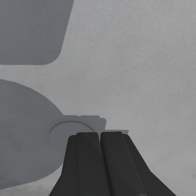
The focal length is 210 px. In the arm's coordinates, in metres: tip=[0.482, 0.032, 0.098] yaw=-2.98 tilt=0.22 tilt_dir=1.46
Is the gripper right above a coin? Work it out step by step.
Coin: pixel (65, 131)
Spot straight below the gripper: (97, 116)
Error right in the picture: about -0.016 m
Error up in the picture: about -0.010 m
Picture right, in the arm's axes = (cos(yaw), sin(yaw)) = (cos(-2.98), sin(-2.98)) = (-0.987, -0.161)
Picture up, in the arm's axes = (-sin(yaw), cos(yaw)) = (0.161, -0.987)
Move = error right * picture right + error up * picture up = -0.016 * (-0.987, -0.161) + (-0.010) * (0.161, -0.987) = (0.014, 0.012) m
New position = tip + move = (0.482, 0.032) + (0.014, 0.012) = (0.496, 0.044) m
Length of the move = sqrt(0.014^2 + 0.012^2) = 0.018 m
Lined up (within 0.02 m)? 0.018 < 0.02, so yes
